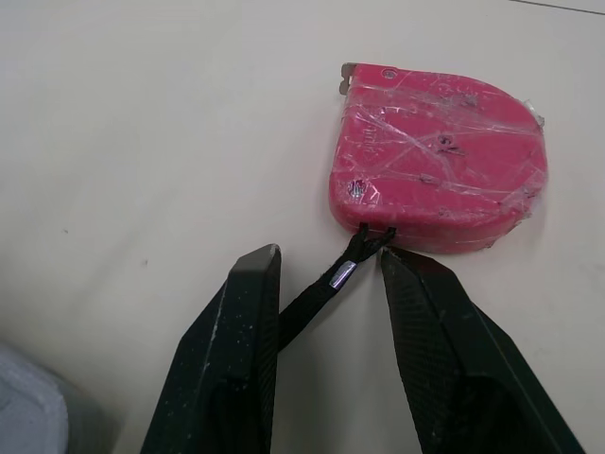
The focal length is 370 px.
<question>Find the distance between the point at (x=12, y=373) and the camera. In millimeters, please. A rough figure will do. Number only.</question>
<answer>72</answer>
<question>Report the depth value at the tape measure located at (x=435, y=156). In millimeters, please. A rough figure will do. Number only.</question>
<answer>103</answer>
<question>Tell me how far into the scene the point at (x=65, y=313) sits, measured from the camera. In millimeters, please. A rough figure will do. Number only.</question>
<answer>100</answer>
